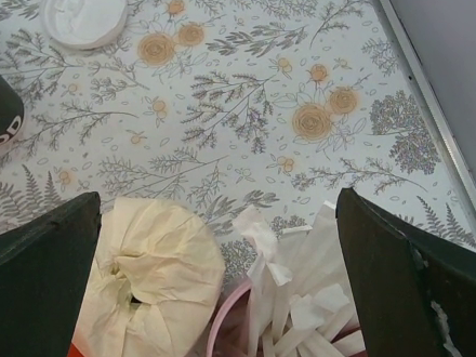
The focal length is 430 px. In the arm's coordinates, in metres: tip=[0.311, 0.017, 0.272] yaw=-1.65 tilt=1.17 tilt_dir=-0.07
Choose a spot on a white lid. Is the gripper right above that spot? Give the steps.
White lid: at (86, 3)
Spot straight below the gripper: (225, 251)
Offset right in the picture ≈ -0.152 m
Offset up in the picture ≈ 0.259 m
Picture right, in the arm's axes = (cos(yaw), sin(yaw)) = (cos(-1.65), sin(-1.65)) = (-0.079, -0.997)
Picture up, in the arm's axes = (-sin(yaw), cos(yaw)) = (0.997, -0.079)
Move = offset right × picture right + offset up × picture up = -0.152 × (-0.079, -0.997) + 0.259 × (0.997, -0.079) = (0.270, 0.131) m
Goal = tip + move = (0.311, 0.017) + (0.270, 0.131) = (0.581, 0.148) m
Distance to move = √(0.270² + 0.131²) = 0.300 m
Lined up (within 0.02 m)? 0.300 ≥ 0.02, so no
